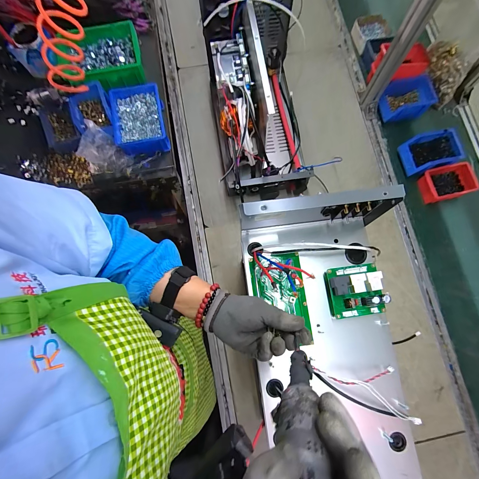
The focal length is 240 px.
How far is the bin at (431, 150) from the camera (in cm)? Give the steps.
Edges: (399, 161), (460, 141)
Real span ≈ 20.1 cm
Span in pixels = √((460 - 399)² + (161 - 141)²) = 64 px
Distance = focal length × real span / span in pixels = 240 × 20.1 / 64 = 75.4 cm
